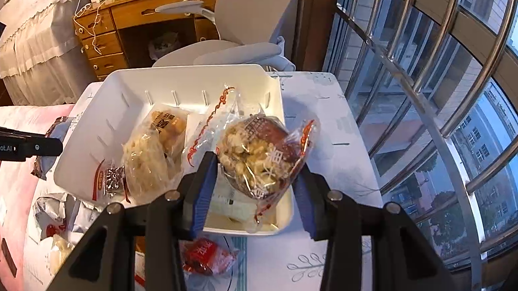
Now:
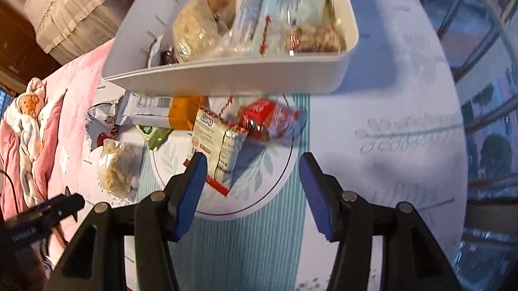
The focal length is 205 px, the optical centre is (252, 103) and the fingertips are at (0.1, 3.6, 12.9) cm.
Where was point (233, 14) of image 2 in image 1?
[181, 148]
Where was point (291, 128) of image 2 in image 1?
[230, 266]
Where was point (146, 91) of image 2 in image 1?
[96, 207]
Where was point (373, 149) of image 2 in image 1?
[303, 277]
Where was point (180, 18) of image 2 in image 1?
[131, 144]
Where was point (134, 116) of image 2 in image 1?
[86, 229]
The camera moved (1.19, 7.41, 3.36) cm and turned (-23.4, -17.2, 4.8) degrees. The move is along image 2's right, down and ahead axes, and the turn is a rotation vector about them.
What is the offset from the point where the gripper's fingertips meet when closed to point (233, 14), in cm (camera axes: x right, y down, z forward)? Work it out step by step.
Match in image 1: (181, 148)
Lens distortion: too large to triangulate
Depth ≈ 25.5 cm
Right of the camera ≈ -2.7 cm
Down from the camera ≈ -11.9 cm
Offset = (right, down, depth) - fingertips = (-2.7, -11.9, 25.5) - (0.1, 3.6, 12.9) = (-2.8, -15.5, 12.6) cm
Between the fingers? no
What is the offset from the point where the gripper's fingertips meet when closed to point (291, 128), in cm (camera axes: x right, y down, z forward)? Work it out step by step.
Match in image 1: (230, 266)
Lens distortion: too large to triangulate
Depth ≈ 20.3 cm
Right of the camera = (x - centre x) · depth / focal length = (291 - 252) · 20.3 / 205 = 3.9 cm
Down from the camera = (y - centre y) · depth / focal length = (128 - 103) · 20.3 / 205 = 2.5 cm
Offset = (right, down, depth) - fingertips = (3.9, 2.5, 20.3) - (0.1, 3.6, 12.9) = (3.8, -1.1, 7.4) cm
Between the fingers? no
